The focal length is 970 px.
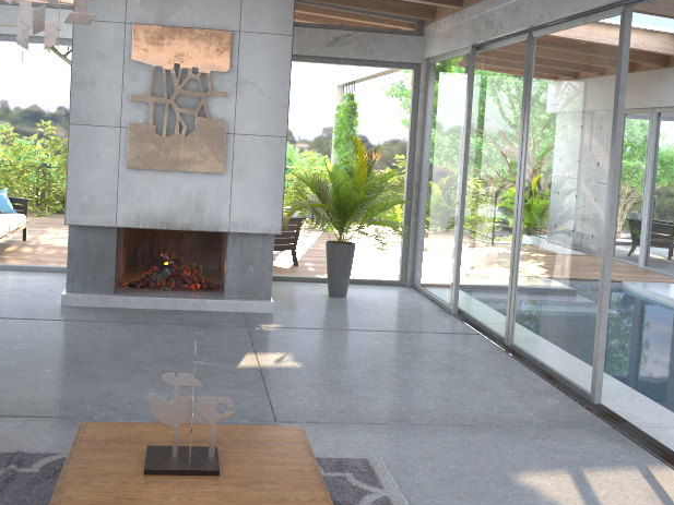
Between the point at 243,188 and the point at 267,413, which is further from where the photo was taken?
the point at 243,188

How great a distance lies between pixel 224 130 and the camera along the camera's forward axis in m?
9.09

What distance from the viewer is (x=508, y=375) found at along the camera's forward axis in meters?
7.46

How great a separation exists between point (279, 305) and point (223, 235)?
119 centimetres

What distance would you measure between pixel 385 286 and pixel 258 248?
2.61 meters

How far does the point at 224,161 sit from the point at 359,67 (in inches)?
116

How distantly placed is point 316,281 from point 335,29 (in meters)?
2.99

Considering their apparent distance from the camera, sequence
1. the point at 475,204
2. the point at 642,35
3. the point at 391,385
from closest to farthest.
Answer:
the point at 391,385 → the point at 475,204 → the point at 642,35

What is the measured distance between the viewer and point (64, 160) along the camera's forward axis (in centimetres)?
1102

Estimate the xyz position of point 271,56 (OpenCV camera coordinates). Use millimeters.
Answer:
(-623, -1868, 9110)

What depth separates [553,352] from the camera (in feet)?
24.7

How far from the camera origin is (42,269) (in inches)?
437

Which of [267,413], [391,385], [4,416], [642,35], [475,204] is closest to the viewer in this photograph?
[4,416]

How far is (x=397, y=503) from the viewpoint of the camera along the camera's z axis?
15.3 ft

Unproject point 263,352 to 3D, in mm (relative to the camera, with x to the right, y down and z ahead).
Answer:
(-580, 792, 7692)

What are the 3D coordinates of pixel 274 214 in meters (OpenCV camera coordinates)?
(-0.60, -0.37, 9.30)

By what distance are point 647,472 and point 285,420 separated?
208cm

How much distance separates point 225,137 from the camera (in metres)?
9.10

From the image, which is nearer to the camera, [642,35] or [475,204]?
[475,204]

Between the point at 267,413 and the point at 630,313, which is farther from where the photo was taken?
the point at 630,313

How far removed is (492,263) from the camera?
9.08 meters

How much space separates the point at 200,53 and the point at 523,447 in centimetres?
502

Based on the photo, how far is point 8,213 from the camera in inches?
433
